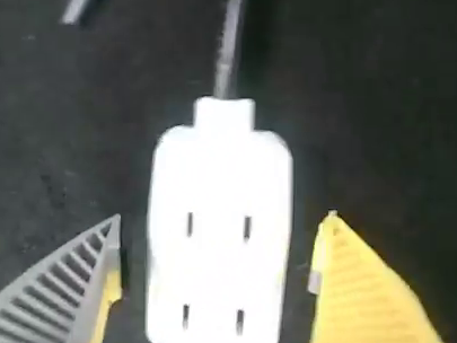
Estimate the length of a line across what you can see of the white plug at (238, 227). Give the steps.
Actual span ≈ 2.9 cm
Edge pixels: (148, 219), (290, 232)
Span in pixels = √((290 - 148)² + (232 - 219)²) = 143 px
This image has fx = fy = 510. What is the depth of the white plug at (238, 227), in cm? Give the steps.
Depth = focal length × actual span / span in pixels = 510 × 2.9 / 143 = 10.3 cm
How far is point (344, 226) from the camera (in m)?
0.114
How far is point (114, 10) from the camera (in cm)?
12.3
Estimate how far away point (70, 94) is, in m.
0.128
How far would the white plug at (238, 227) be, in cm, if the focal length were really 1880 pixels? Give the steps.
Depth = focal length × actual span / span in pixels = 1880 × 2.9 / 143 = 38.1 cm
